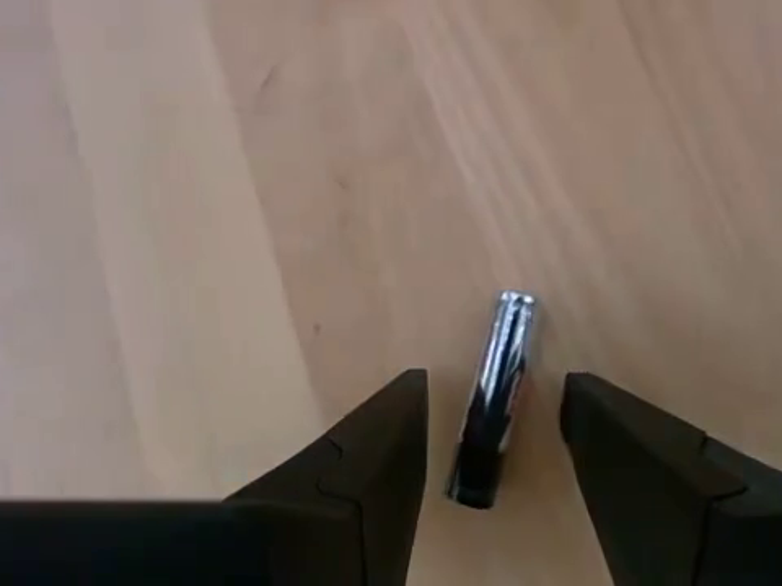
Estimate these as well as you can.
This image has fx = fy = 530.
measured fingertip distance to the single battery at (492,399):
0.013 m
